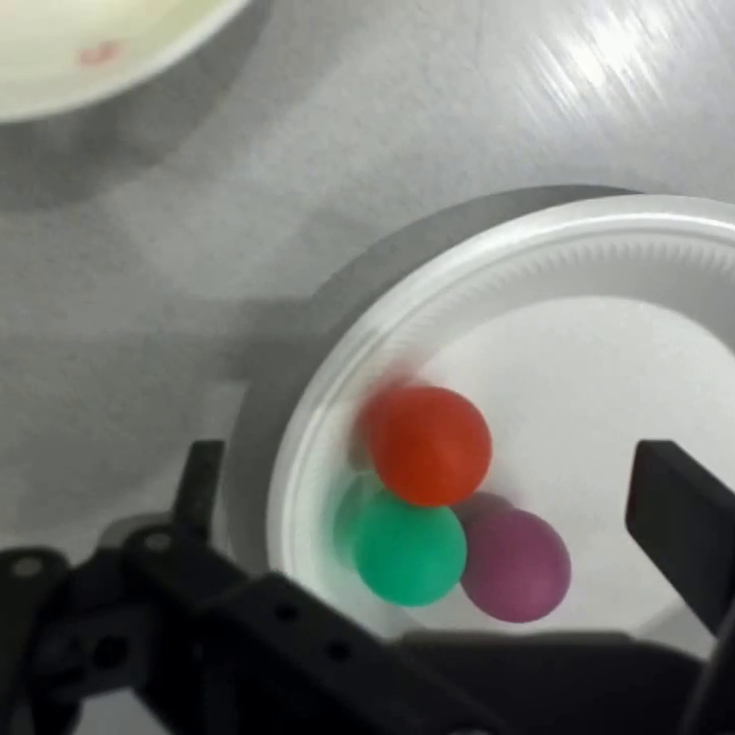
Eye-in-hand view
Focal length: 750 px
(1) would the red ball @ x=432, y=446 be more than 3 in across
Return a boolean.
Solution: false
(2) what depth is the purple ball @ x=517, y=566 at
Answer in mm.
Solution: 251 mm
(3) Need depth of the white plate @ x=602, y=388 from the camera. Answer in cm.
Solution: 26.6 cm
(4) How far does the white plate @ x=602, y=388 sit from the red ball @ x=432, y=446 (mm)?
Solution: 80 mm
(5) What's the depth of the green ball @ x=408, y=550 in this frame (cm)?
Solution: 24.7 cm
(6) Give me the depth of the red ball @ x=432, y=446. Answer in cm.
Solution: 22.8 cm
